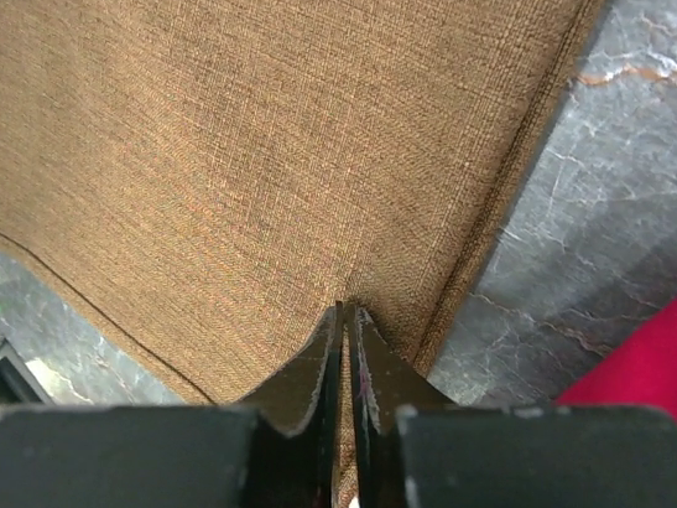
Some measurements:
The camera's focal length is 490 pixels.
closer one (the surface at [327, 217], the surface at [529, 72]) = surface at [529, 72]
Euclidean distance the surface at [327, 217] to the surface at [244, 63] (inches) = 2
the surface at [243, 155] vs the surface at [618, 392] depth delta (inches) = 2
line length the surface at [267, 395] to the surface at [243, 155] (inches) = 4
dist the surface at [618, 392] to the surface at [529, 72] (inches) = 3
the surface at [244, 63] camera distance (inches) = 6
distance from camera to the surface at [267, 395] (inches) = 3
